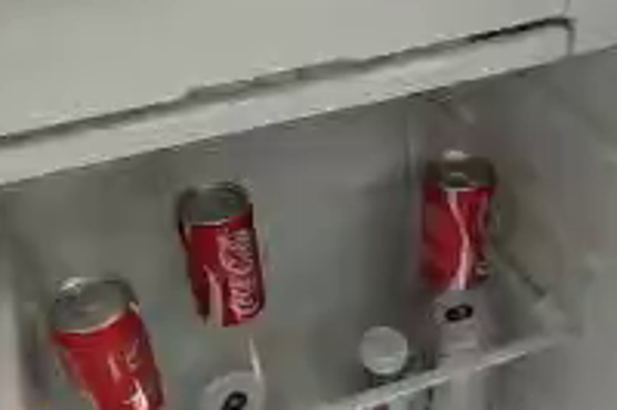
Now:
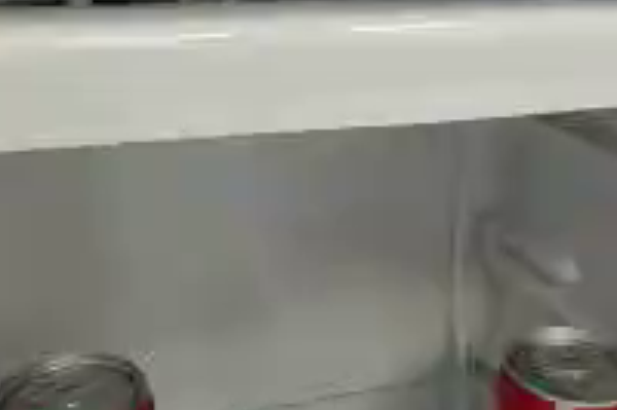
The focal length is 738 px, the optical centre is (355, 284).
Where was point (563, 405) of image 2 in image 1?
[452, 190]
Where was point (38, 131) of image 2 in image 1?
[262, 121]
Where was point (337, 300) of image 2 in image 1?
[335, 137]
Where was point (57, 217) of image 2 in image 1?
hidden
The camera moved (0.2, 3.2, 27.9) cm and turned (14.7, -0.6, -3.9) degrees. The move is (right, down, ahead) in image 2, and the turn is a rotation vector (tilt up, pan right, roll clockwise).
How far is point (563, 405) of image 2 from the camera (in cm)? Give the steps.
Same point in image 1: (452, 190)
Lens distortion: small
With the camera's turn undone = (452, 190) rotated by (-14.7, 0.6, 3.9) degrees = (460, 387)
Parallax in x = 460 - 563 = -103 px
Pixels from centre = 460 - 355 = 105 px
Depth = (focal length * move right - pixels from centre * move ahead) / parallax = (738 * 0.2 - 105 * 27.9) / (-103) = (147.6 - 2929.5) / (-103) = -2781.9 / (-103) = 27.0 cm
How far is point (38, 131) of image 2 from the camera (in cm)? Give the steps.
Same point in image 1: (262, 121)
Lens distortion: small
With the camera's turn undone = (262, 121) rotated by (-14.7, 0.6, 3.9) degrees = (277, 307)
Parallax in x = 277 - 38 = 239 px
Pixels from centre = 277 - 355 = -78 px
Depth = (focal length * move right - pixels from centre * move ahead) / parallax = (738 * 0.2 - (-78) * 27.9) / 239 = (147.6 - (-2176.2)) / 239 = 2323.8 / 239 = 9.7 cm
